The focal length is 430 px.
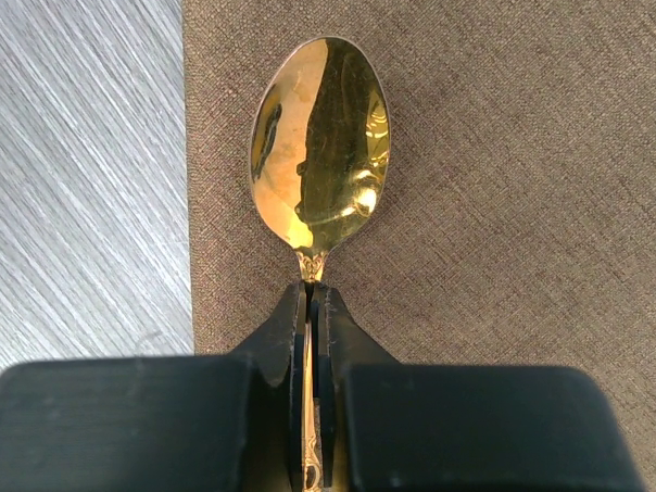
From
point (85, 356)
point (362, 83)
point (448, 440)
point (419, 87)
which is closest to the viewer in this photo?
point (448, 440)

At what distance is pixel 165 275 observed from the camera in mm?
164

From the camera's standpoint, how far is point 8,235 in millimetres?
160

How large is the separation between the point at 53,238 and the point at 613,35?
0.698 feet

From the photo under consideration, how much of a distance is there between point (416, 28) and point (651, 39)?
0.259ft

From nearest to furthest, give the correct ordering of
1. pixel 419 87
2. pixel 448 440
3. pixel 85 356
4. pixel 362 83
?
pixel 448 440 → pixel 362 83 → pixel 419 87 → pixel 85 356

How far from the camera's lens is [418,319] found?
165 mm

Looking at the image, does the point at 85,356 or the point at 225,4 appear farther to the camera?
the point at 85,356

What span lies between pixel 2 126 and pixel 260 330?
0.430ft

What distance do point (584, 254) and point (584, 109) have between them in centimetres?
5.3

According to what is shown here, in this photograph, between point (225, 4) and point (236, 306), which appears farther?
point (236, 306)

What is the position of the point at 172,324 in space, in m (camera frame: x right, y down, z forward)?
(-0.062, 0.031, 0.169)

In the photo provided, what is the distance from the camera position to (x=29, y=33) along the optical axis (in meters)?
0.144

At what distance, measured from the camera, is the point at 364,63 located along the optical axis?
120mm

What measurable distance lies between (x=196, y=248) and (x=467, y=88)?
0.112m

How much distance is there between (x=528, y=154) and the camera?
0.151 metres

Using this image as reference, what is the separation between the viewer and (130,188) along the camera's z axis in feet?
0.512

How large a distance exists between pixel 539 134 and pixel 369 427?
14.7cm

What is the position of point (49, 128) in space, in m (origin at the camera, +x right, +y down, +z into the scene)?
(-0.101, -0.042, 0.151)

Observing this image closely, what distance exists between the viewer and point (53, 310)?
0.167 meters

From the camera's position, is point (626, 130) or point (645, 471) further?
point (645, 471)

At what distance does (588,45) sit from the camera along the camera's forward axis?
142mm

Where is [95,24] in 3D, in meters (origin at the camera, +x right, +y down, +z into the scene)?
(-0.080, -0.076, 0.143)
